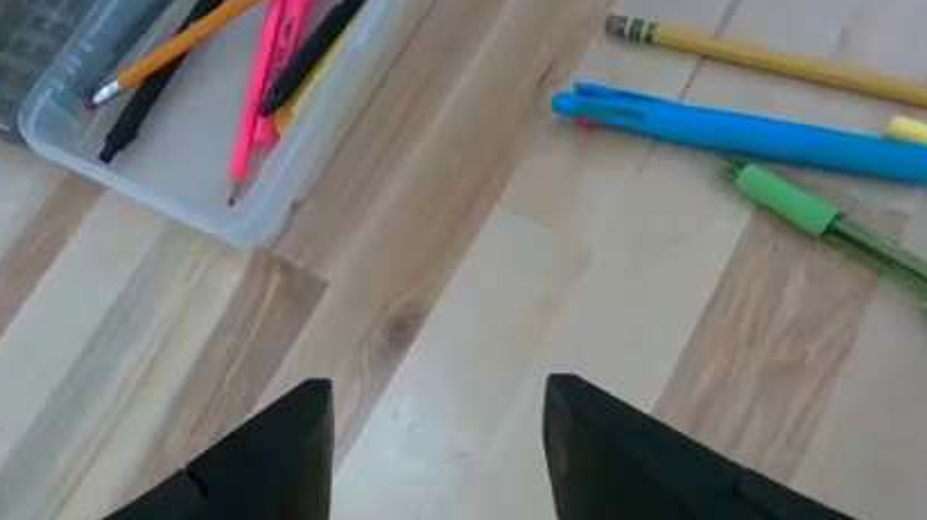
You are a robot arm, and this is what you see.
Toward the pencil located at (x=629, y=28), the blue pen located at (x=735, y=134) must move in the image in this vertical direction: up.
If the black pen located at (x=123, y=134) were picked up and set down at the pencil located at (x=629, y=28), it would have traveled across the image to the right.
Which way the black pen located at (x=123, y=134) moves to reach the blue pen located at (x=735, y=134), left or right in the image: right.
